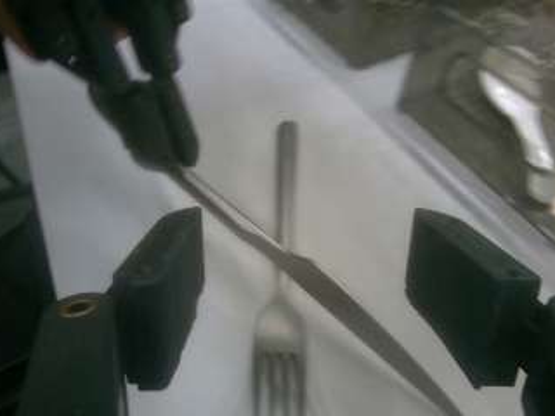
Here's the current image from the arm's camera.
Measured in 3D, the distance from the knife @ (313, 290) to the fork @ (281, 319) is 2.2 centimeters.
From where the picture was taken, the fork @ (281, 319) is about 17.9 centimeters away.
The range from the camera to the knife @ (313, 290) is 18.8 centimeters.
The real-world distance between the surface at (274, 370) and the surface at (476, 162) is approximately 17.4 centimeters.
Judging by eye, the surface at (545, 132) is 18.9 centimeters from the camera.
Given the surface at (476, 162) and the surface at (118, 103), the farther one from the lens is the surface at (476, 162).
Looking at the surface at (495, 101) and the surface at (451, 274), what sits nearer the lens is the surface at (451, 274).
The vector from the surface at (495, 101) to the surface at (254, 236) has a length of 15.2 centimeters.
